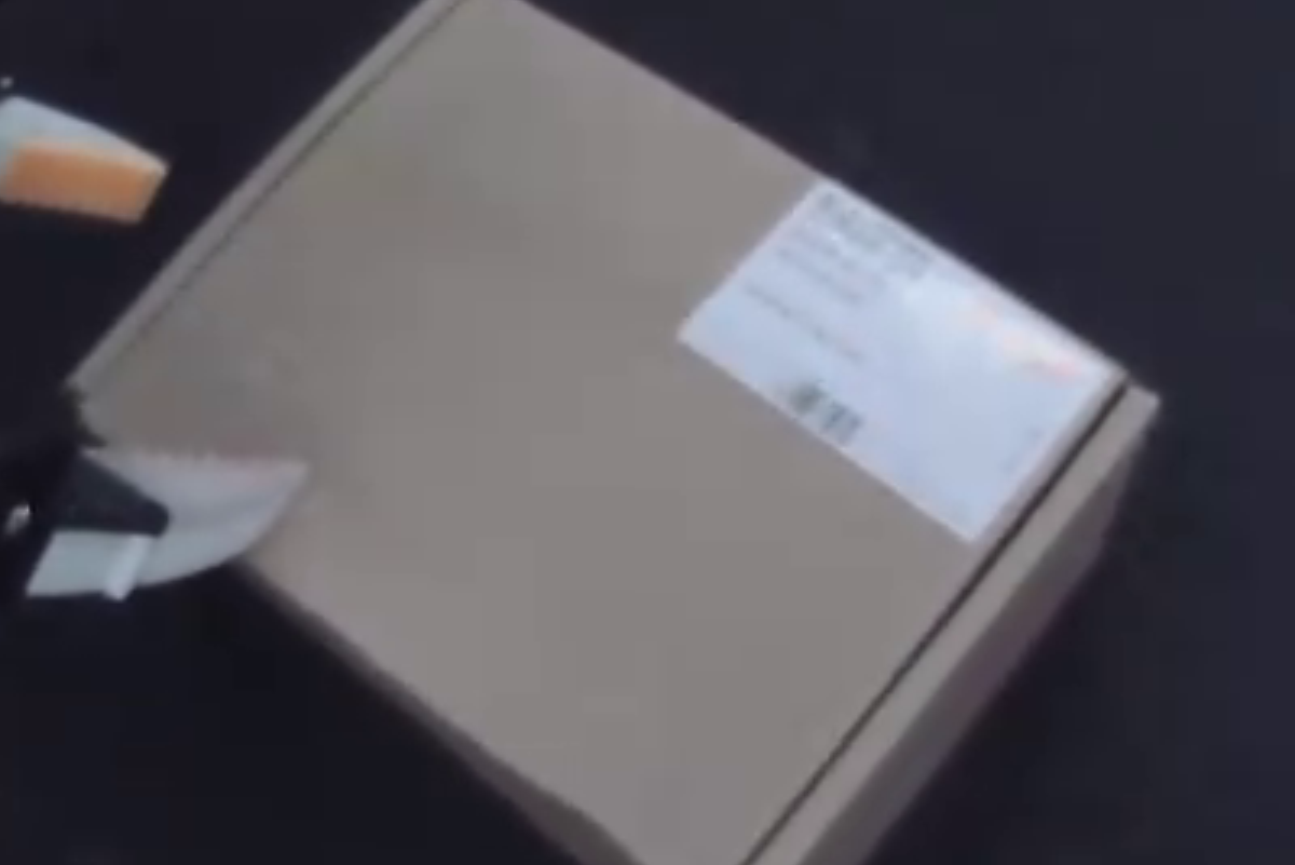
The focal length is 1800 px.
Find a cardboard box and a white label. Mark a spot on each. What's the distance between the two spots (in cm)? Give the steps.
Cardboard box: pixel (707, 497), depth ≈ 31.4 cm
White label: pixel (872, 335), depth ≈ 32.2 cm
Gap across the image ≈ 4.3 cm
Depth gap = 32.2 - 31.4 = 0.8 cm
Straight-line distance = √(gap across the image² + depth gap²) = √(4.3² + 0.8²) = 4.4 cm
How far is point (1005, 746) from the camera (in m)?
0.40
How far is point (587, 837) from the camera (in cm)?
32.4
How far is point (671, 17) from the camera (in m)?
0.46
